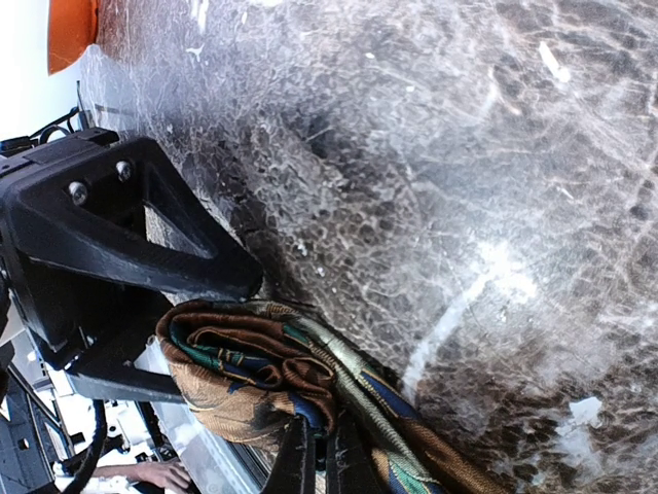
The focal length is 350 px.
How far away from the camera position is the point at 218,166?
0.392ft

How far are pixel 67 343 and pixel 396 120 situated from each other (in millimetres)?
147

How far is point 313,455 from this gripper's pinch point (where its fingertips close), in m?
0.02

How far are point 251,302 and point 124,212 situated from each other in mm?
59

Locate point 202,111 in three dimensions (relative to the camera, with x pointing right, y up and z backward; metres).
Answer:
(-0.044, 0.051, -0.120)

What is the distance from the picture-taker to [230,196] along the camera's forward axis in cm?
11.7

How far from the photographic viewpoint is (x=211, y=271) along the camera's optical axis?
3.87 inches

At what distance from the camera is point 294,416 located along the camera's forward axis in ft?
0.28

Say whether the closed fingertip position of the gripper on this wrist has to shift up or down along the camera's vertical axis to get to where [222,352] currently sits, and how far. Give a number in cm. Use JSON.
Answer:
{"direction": "up", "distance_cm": 2.3}

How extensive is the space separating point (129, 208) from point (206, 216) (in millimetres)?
33

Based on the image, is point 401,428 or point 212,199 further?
point 212,199

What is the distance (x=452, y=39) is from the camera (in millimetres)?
49

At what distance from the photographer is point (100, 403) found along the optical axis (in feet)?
0.47

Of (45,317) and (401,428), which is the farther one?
(45,317)

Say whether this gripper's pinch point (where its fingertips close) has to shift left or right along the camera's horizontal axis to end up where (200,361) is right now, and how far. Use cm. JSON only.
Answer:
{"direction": "left", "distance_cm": 3.3}

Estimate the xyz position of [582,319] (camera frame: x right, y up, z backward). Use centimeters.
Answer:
(4.2, -1.1, -4.4)

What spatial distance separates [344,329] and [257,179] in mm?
50

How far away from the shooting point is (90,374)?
0.374 ft

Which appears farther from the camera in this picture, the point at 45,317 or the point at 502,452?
the point at 45,317

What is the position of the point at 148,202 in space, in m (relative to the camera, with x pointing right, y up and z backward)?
(-0.064, 0.017, -0.120)

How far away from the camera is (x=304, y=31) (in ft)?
0.24

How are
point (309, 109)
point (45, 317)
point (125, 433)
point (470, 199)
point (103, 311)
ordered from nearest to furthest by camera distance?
1. point (470, 199)
2. point (309, 109)
3. point (45, 317)
4. point (103, 311)
5. point (125, 433)

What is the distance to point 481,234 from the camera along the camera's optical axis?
0.06 m

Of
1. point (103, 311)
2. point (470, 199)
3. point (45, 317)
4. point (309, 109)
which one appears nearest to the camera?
point (470, 199)

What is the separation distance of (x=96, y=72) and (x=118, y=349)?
330mm

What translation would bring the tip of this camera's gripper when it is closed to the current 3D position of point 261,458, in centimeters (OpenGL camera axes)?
(-3.4, -7.1, -8.5)

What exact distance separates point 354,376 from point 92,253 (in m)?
0.08
